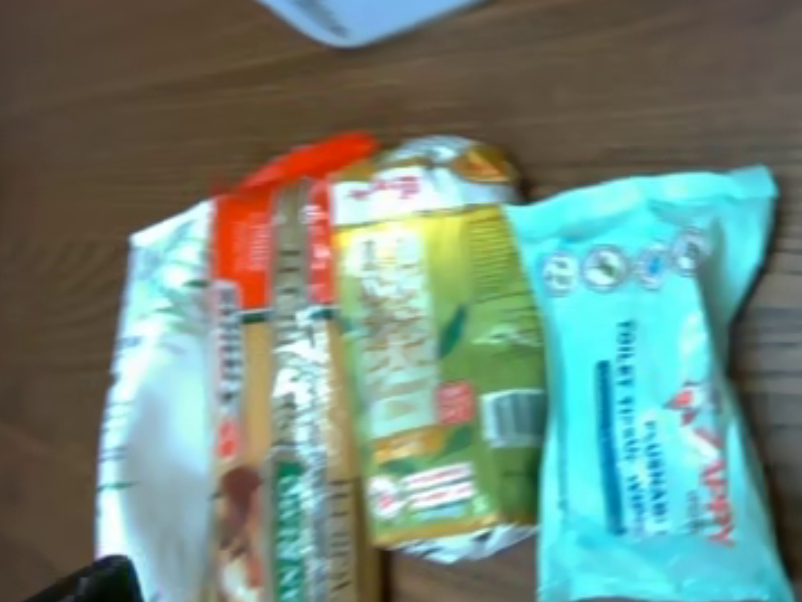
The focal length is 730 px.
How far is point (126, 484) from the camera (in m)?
0.311
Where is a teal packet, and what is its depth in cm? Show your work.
Pixel: (644, 247)
Edge pixels: (639, 178), (673, 599)
Size in the image = sqrt((673 - 639)^2 + (599 - 178)^2) = 422 px
True size ≈ 12.4 cm
Distance = focal length * true size / size in the image = 730 * 12.4 / 422 = 21.5 cm
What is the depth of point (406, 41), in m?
0.300
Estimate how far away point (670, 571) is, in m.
0.206
